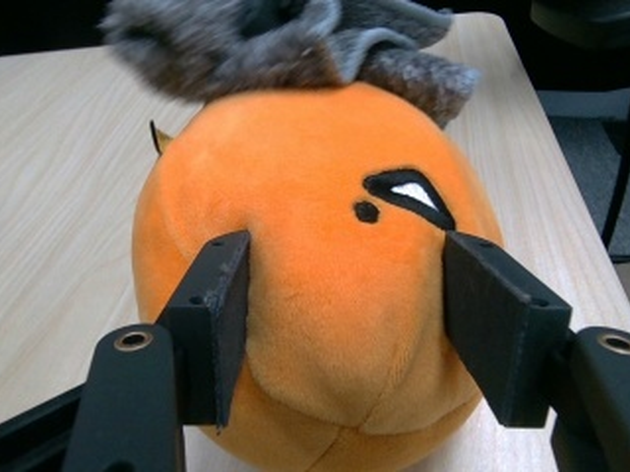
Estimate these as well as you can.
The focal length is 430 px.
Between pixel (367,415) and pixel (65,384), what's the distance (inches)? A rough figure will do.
Approximately 6 in.
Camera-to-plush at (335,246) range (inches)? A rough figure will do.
Approximately 4 in.
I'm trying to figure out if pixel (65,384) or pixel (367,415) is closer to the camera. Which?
That would be pixel (367,415).
